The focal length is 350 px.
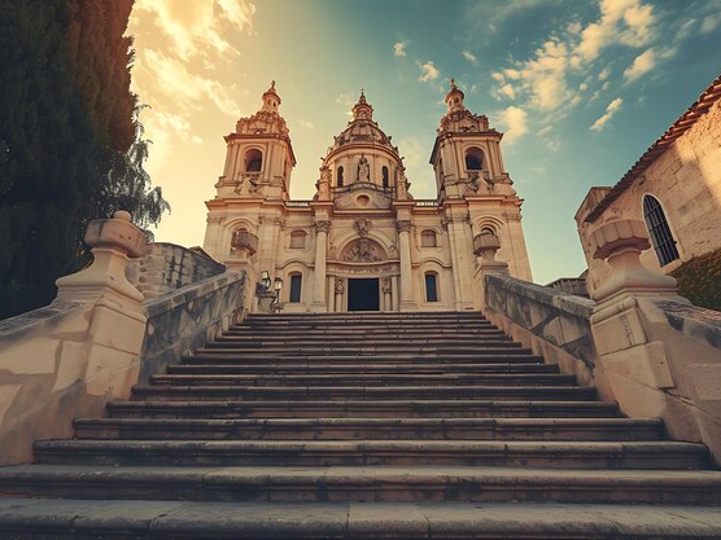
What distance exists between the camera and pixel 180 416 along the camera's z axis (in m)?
3.88

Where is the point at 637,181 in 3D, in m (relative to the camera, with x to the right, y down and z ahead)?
(9.14, -2.91, 11.56)

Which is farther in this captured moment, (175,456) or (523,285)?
(523,285)

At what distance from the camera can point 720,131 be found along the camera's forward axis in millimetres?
8677

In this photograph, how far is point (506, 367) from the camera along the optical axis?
5.09 m

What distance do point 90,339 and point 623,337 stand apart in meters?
5.91

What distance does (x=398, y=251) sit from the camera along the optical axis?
971 inches

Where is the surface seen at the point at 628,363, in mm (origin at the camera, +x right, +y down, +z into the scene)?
(2860, 997, 3739)

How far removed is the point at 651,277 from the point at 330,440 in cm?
381

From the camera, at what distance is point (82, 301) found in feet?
13.1

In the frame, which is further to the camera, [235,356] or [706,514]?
[235,356]

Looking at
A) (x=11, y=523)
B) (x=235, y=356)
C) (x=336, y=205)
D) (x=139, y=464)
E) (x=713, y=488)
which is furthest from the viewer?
(x=336, y=205)

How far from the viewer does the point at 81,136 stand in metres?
6.55

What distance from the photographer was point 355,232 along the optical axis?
25810 mm

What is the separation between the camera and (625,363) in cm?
377

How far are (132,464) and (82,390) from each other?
1270 mm

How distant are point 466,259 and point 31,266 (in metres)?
21.9

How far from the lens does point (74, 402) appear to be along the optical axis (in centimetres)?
361

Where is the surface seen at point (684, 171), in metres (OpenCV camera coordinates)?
(9.05, -2.76, 9.80)

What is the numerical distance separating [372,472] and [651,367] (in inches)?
117

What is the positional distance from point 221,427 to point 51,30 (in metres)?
7.65

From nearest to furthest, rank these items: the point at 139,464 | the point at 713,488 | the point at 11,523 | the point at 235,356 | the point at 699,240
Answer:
the point at 11,523
the point at 713,488
the point at 139,464
the point at 235,356
the point at 699,240

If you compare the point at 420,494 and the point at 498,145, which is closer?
the point at 420,494
